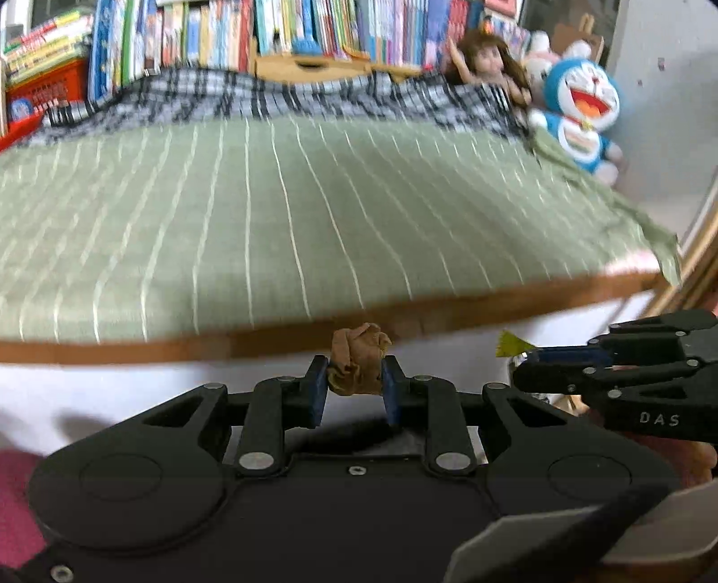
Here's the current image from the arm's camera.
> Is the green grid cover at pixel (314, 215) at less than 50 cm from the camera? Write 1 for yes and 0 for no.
1
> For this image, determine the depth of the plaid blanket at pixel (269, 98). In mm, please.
about 531 mm
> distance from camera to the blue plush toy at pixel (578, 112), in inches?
about 17.9 in
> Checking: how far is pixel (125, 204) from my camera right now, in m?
about 0.214 m
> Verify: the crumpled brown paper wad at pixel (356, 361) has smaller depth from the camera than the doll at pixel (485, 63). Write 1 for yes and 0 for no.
1
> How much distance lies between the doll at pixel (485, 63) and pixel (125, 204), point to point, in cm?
about 69.6 cm
